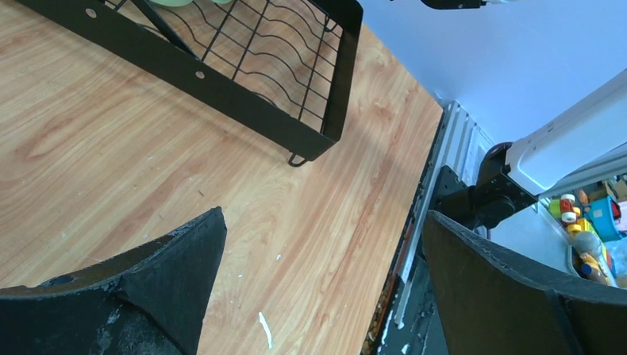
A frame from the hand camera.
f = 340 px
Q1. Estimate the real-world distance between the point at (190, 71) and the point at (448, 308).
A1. 30.4 cm

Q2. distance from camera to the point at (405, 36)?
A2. 69.8 cm

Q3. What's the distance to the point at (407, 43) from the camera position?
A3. 70.5 cm

